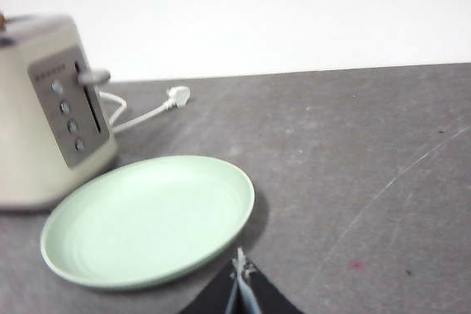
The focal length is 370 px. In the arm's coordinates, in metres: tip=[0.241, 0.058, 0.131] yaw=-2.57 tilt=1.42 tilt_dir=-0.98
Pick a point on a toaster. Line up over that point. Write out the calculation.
Toaster: at (31, 115)
Going straight down, the gripper lands: below the image
Offset right in the image ≈ -0.199 m
Offset up in the image ≈ 0.245 m
Image right, in the arm's axes = (cos(yaw), sin(yaw)) = (cos(-2.57), sin(-2.57)) = (-0.841, -0.541)
Image up, in the arm's axes = (-sin(yaw), cos(yaw)) = (0.541, -0.841)
Move = offset right × image right + offset up × image up = -0.199 × (-0.841, -0.541) + 0.245 × (0.541, -0.841) = (0.300, -0.098) m
Goal = tip + move = (0.241, 0.058) + (0.300, -0.098) = (0.541, -0.040) m
Length of the move = √(0.300² + (-0.098)²) = 0.316 m
Lined up to begin with (within 0.02 m)? 0.316 ≥ 0.02, so no
